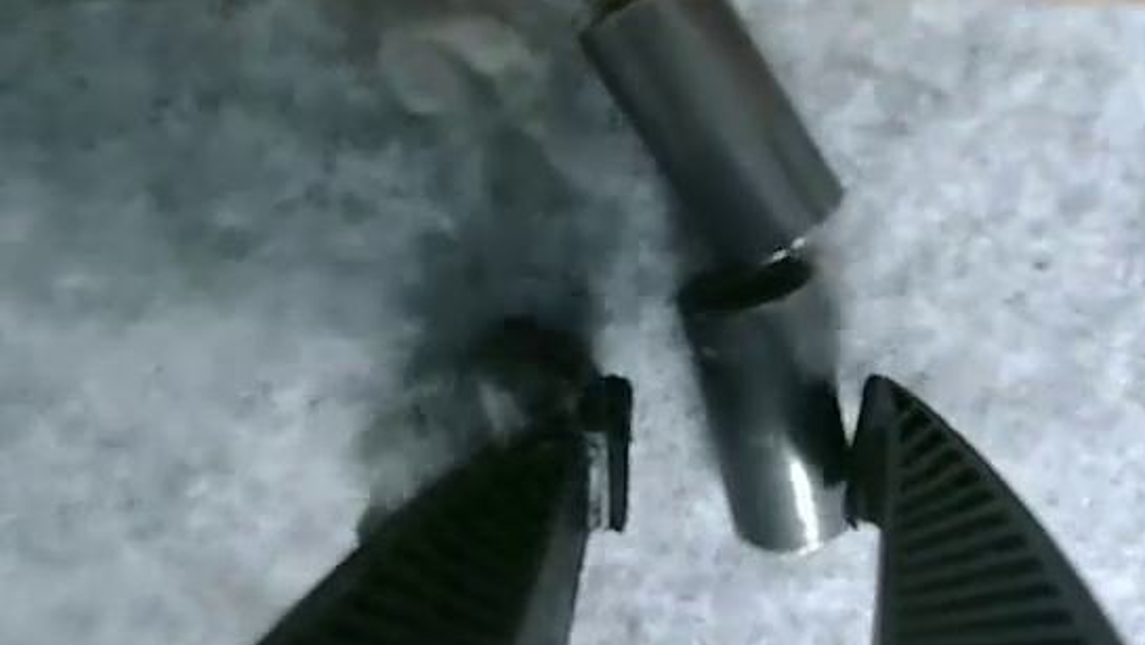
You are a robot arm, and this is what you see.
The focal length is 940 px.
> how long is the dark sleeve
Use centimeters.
3.8
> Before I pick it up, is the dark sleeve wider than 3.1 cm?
no
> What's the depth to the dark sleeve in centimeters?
12.0
